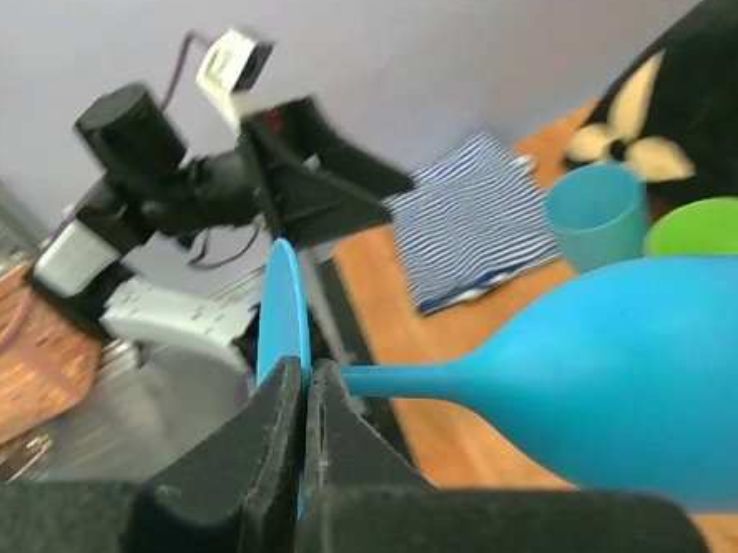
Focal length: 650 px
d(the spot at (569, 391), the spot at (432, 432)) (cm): 51.3
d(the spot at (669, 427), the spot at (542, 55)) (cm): 85.1
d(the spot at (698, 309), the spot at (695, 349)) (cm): 1.2
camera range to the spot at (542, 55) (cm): 92.4
